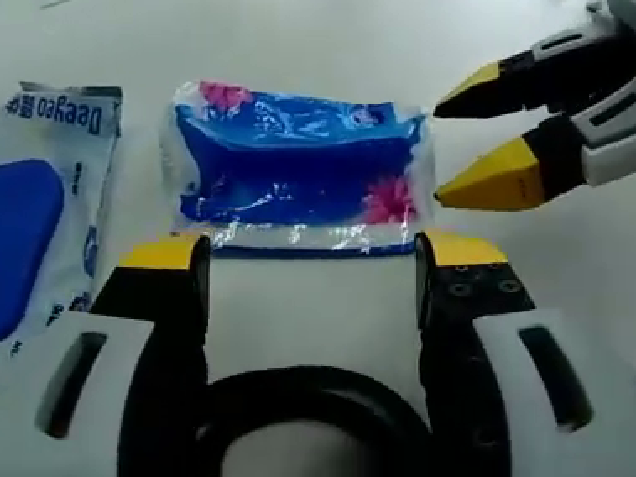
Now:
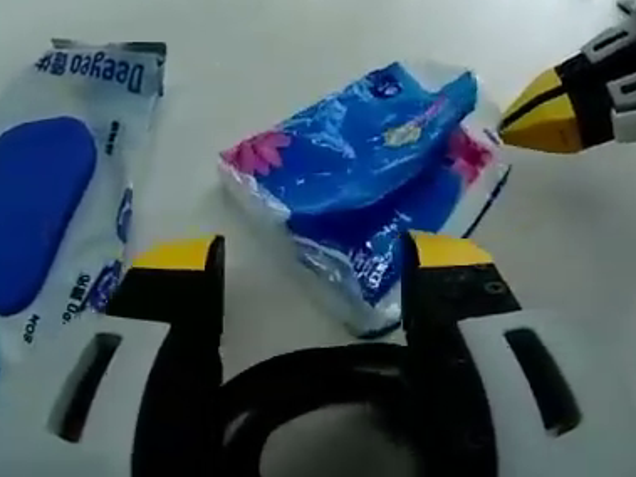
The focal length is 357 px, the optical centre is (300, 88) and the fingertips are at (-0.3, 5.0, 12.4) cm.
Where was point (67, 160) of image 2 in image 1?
[38, 200]
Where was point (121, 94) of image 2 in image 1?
[83, 137]
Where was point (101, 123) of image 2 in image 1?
[66, 164]
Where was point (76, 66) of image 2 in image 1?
[42, 109]
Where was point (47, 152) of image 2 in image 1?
[20, 192]
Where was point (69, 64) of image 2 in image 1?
[36, 107]
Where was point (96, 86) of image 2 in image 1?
[60, 129]
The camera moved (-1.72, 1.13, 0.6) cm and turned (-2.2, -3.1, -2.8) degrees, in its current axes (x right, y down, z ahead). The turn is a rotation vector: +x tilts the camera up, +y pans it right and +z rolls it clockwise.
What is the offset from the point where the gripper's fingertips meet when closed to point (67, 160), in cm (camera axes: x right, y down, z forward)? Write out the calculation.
In image 1: (38, 200)
Lens distortion: too large to triangulate
Depth ≈ 14.7 cm
Right of the camera ≈ -11.6 cm
Down from the camera ≈ 3.6 cm
Offset = (right, down, depth) - fingertips = (-11.6, 3.6, 14.7) - (-0.3, 5.0, 12.4) = (-11.3, -1.4, 2.3) cm
Between the fingers? no
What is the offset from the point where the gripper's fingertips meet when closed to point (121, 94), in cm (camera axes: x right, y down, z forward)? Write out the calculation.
In image 1: (83, 137)
Lens distortion: too large to triangulate
Depth ≈ 18.0 cm
Right of the camera ≈ -9.9 cm
Down from the camera ≈ 0.4 cm
Offset = (right, down, depth) - fingertips = (-9.9, 0.4, 18.0) - (-0.3, 5.0, 12.4) = (-9.6, -4.6, 5.6) cm
Between the fingers? no
